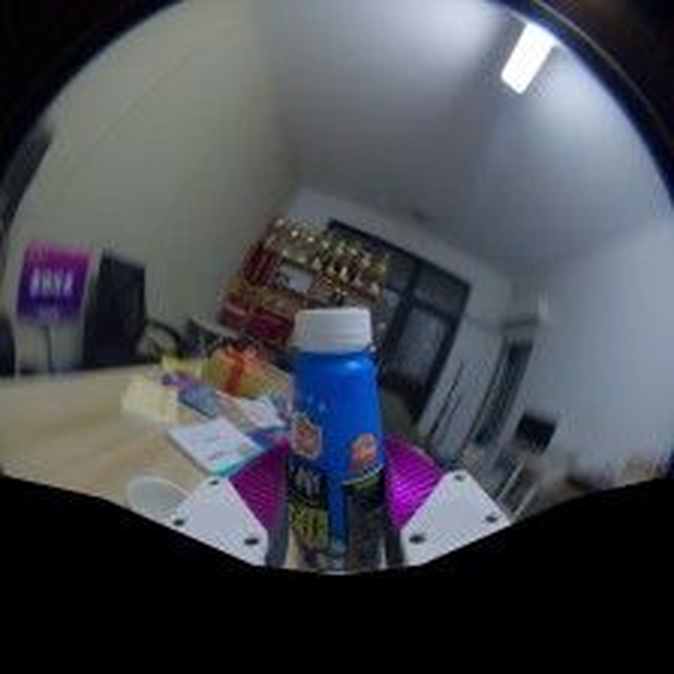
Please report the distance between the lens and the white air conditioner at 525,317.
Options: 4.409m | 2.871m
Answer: 2.871m
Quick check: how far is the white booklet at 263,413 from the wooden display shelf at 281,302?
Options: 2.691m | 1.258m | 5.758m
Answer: 2.691m
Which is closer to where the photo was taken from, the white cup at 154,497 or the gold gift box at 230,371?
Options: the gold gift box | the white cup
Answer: the white cup
